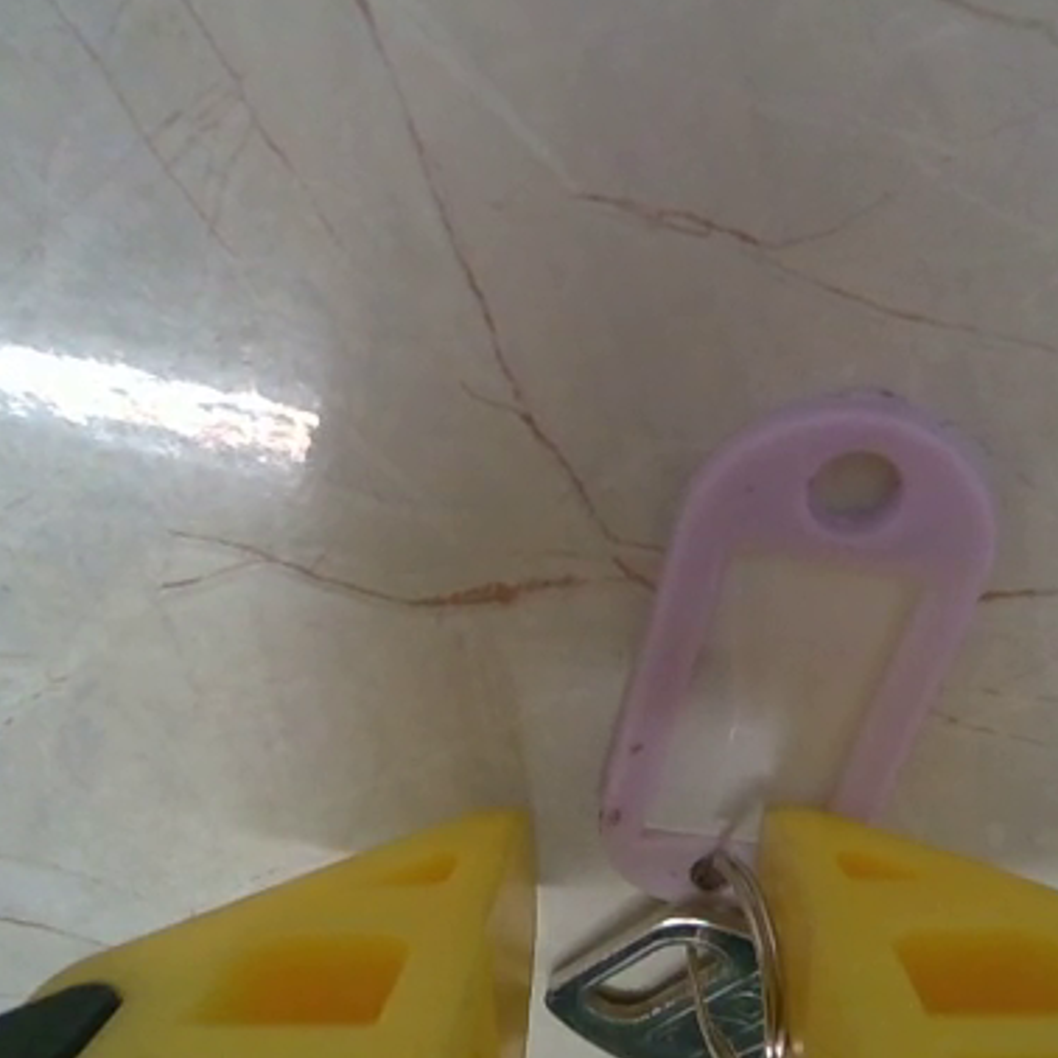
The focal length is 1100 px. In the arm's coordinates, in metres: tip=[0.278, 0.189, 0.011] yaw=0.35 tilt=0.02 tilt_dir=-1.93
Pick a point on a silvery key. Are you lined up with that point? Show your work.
Silvery key: pixel (656, 1009)
Spot straight below the gripper: (645, 854)
Gap right in the image ≈ 0.001 m
Gap up in the image ≈ -0.021 m
Image right, in the arm's axes = (cos(yaw), sin(yaw)) = (cos(0.35), sin(0.35)) = (0.939, 0.343)
Image up, in the arm's axes = (-sin(yaw), cos(yaw)) = (-0.343, 0.939)
Move = gap right × image right + gap up × image up = 0.001 × (0.939, 0.343) + (-0.021) × (-0.343, 0.939) = (0.008, -0.019) m
New position = tip + move = (0.278, 0.189) + (0.008, -0.019) = (0.286, 0.170) m
Length of the move = √(0.008² + (-0.019)²) = 0.021 m
Lined up (within 0.02 m)? 0.021 ≥ 0.02, so no
